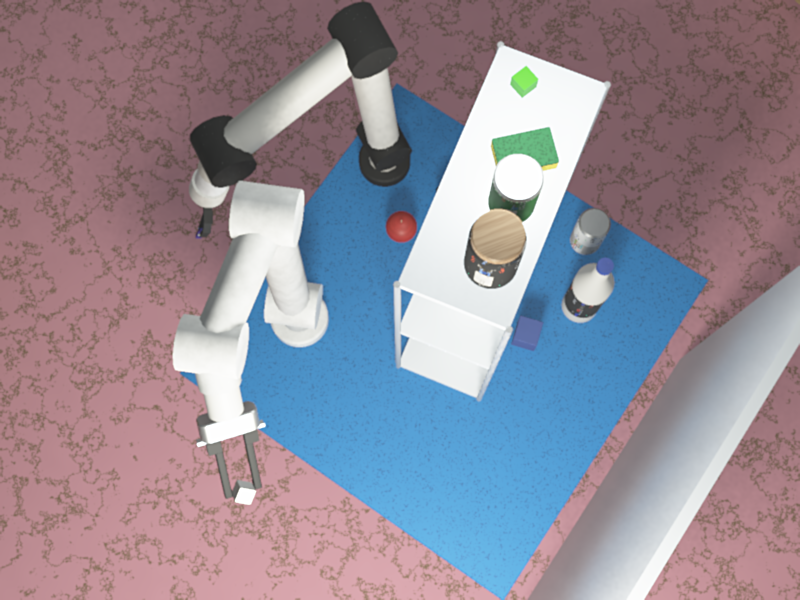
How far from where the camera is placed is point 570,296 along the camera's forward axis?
85.86 inches

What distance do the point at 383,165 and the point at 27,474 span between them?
1319mm

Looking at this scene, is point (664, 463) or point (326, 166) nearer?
point (664, 463)

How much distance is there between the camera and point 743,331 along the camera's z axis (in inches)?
85.07

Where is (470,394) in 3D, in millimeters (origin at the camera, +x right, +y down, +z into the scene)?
(145, 195, 2235)

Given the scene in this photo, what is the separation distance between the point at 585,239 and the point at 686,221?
34.26 inches

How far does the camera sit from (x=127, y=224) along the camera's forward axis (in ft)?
9.799

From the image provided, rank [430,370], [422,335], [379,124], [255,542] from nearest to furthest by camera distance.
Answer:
[422,335]
[379,124]
[430,370]
[255,542]

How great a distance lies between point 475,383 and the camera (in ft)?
7.342

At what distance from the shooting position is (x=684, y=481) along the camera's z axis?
1.758 m

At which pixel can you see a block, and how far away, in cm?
[243, 491], 183.2 cm

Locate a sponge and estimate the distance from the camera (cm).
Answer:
[528,145], 165.5 cm

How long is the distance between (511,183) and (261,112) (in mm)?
497

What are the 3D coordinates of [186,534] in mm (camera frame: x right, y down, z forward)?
(-547, 601, 2780)

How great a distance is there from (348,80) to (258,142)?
1300 millimetres

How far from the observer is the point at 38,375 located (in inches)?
113.49

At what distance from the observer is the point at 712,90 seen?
121.42 inches

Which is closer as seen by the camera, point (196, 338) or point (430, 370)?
point (196, 338)

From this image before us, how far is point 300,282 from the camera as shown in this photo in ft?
6.431
